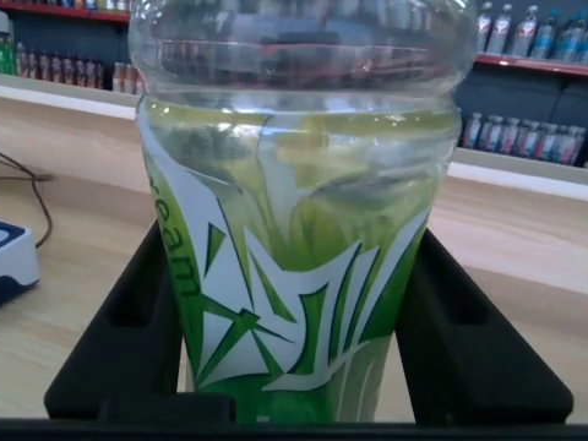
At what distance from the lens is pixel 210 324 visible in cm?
8.4

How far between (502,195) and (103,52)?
2248mm

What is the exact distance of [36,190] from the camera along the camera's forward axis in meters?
0.676

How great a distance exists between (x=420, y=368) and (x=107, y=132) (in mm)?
757

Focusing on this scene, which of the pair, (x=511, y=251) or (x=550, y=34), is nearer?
(x=511, y=251)

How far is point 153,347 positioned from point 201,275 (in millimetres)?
16

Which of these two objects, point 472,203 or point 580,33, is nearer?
point 472,203

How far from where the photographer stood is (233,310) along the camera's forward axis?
0.266ft

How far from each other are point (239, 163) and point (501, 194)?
597 mm

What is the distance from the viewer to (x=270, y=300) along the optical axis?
0.080 metres

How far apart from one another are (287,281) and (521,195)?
59.5cm

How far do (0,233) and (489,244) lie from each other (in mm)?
637

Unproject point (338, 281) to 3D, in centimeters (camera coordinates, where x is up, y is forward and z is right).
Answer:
(-1.2, 8.0, 0.9)

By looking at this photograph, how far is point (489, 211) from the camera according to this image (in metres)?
0.599

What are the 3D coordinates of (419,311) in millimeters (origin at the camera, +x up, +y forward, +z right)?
(-21, 92, 28)

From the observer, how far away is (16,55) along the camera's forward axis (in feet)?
6.525

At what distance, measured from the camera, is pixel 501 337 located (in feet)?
0.265

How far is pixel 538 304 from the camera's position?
57.4cm

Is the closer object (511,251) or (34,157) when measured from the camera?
(511,251)

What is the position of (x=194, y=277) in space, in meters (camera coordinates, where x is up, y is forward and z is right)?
(-0.012, 0.081, -0.021)

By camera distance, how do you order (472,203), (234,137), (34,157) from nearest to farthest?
(234,137) → (472,203) → (34,157)

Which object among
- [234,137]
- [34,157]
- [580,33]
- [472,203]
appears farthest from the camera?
[580,33]

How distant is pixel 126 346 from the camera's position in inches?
2.87
